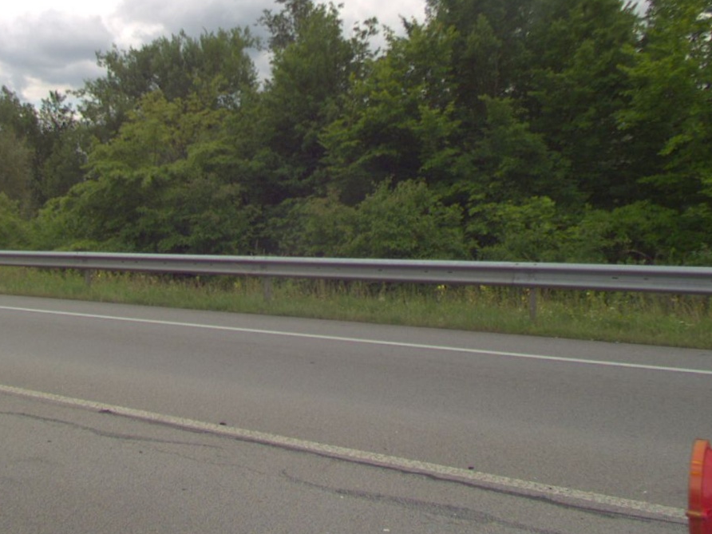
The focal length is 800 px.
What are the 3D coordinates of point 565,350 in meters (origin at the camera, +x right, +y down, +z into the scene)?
(2.06, 0.81, 8.66)

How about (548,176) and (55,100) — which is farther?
(55,100)

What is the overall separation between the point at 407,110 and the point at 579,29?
12.6 feet

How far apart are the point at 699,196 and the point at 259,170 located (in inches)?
380

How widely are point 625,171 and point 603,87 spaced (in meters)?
1.80

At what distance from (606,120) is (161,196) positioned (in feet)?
36.0

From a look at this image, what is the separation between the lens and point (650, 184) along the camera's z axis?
17971mm

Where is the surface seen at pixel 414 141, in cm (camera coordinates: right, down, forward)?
(125, -272, 1805)

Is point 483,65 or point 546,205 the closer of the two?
point 546,205

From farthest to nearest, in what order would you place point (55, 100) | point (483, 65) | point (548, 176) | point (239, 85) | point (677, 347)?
point (55, 100) > point (239, 85) > point (483, 65) > point (548, 176) > point (677, 347)

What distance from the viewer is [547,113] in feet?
63.2

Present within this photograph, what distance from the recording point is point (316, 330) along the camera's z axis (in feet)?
33.6

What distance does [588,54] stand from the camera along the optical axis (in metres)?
16.3

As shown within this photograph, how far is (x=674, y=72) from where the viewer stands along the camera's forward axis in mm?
14975

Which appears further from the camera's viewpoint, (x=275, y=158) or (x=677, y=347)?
(x=275, y=158)

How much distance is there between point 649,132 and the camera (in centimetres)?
1764

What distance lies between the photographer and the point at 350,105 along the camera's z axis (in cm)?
1872

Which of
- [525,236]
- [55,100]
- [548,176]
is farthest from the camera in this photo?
[55,100]

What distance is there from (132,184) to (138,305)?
21.5 ft

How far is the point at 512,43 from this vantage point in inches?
735

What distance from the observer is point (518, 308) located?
12.8 m

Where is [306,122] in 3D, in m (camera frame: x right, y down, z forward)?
(-1.23, -3.45, 19.48)

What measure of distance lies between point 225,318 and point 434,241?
5595mm
